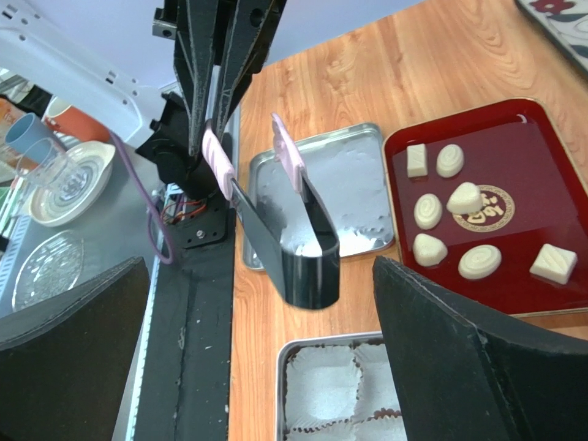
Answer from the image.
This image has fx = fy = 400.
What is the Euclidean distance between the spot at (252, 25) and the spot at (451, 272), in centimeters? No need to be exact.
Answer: 29 cm or so.
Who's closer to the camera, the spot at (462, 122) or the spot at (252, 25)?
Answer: Closer: the spot at (252, 25)
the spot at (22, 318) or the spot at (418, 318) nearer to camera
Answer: Going with the spot at (22, 318).
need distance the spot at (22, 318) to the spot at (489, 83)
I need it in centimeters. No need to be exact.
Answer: I'd say 54 cm.
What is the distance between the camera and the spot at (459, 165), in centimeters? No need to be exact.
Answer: That's 44 cm.
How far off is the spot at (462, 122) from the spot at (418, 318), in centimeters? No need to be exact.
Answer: It comes to 42 cm.
